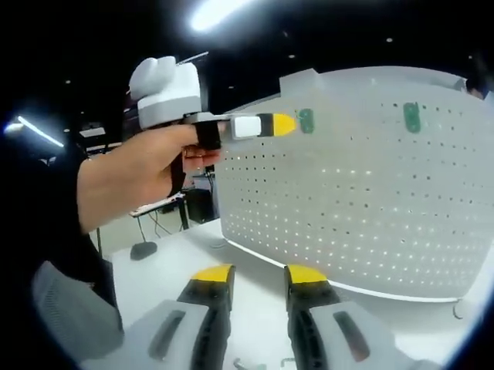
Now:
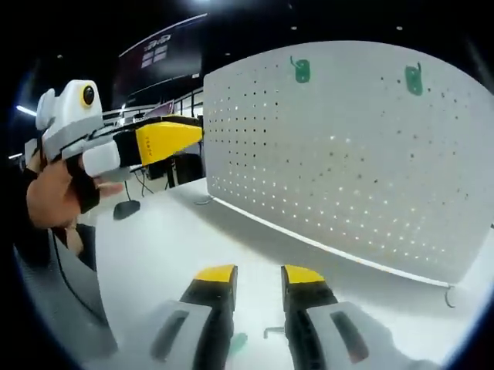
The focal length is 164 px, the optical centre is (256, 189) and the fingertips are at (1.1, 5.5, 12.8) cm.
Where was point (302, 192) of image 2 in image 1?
[311, 230]
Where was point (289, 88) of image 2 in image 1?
[295, 133]
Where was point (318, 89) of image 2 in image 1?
[321, 136]
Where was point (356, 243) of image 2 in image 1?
[365, 278]
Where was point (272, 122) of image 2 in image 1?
[280, 160]
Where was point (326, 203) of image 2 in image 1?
[335, 244]
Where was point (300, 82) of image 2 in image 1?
[305, 133]
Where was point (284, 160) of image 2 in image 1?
[293, 199]
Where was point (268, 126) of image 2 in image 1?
[277, 163]
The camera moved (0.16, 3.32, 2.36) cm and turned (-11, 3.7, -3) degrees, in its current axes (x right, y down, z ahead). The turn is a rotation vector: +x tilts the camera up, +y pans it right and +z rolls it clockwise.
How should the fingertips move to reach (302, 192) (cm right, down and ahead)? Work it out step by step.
In image 1: (311, 230)
Lens distortion: too large to triangulate
Estimated depth ≈ 28.3 cm
Right of the camera ≈ 8.1 cm
Down from the camera ≈ 0.6 cm
Offset = (right, down, depth) − fingertips = (8.1, 0.6, 28.3) − (1.1, 5.5, 12.8) = (7.0, -4.9, 15.5) cm
Between the fingers? no
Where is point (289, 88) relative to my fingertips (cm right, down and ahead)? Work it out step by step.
In image 1: (295, 133)
Lens distortion: too large to triangulate
Estimated depth ≈ 23.5 cm
Right of the camera ≈ 5.7 cm
Down from the camera ≈ -17.1 cm
Offset = (right, down, depth) − fingertips = (5.7, -17.1, 23.5) − (1.1, 5.5, 12.8) = (4.6, -22.6, 10.7) cm
Between the fingers? no
